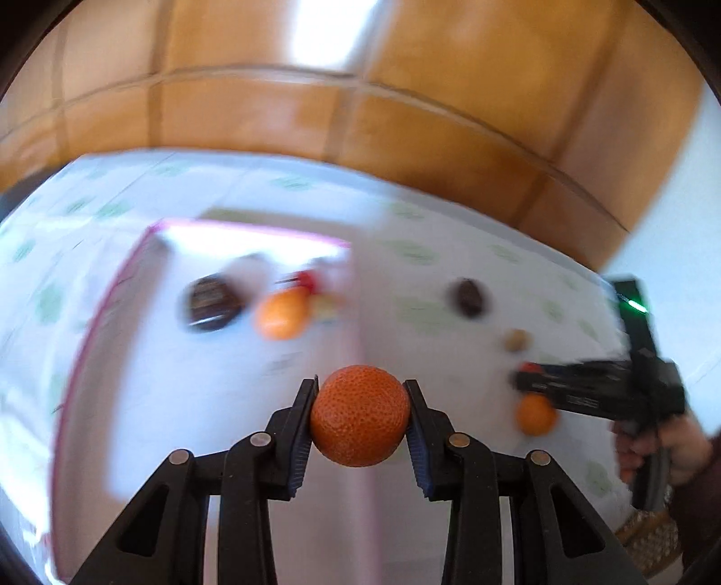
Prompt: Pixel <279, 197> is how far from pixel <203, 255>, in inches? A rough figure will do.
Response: 6in

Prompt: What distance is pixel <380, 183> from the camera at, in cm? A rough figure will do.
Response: 42cm

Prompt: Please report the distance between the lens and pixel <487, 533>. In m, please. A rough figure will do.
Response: 0.04m

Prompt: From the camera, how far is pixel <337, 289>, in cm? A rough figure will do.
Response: 22cm

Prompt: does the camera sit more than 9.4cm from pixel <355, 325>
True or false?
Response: true

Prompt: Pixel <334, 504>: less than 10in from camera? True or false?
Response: true

